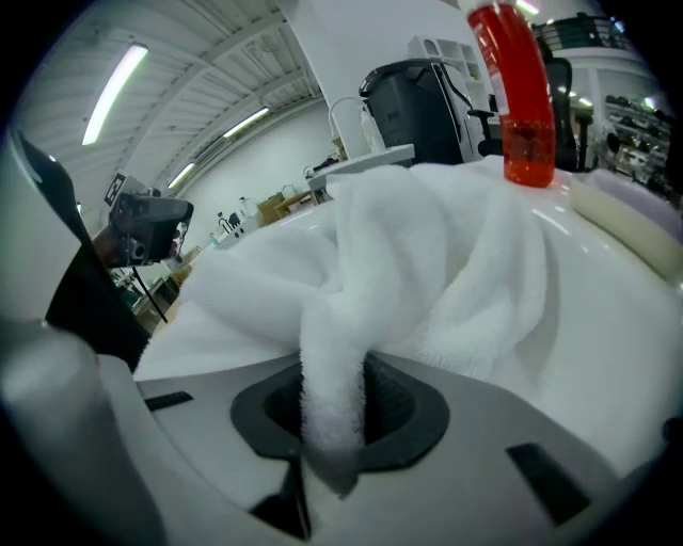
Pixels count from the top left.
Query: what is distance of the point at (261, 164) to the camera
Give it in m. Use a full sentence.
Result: The point at (261, 164) appears at a camera distance of 3.96 metres.
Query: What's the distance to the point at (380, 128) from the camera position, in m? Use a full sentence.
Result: The depth of the point at (380, 128) is 0.98 metres.
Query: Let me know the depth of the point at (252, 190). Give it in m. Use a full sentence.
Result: The point at (252, 190) sits 4.36 metres from the camera.
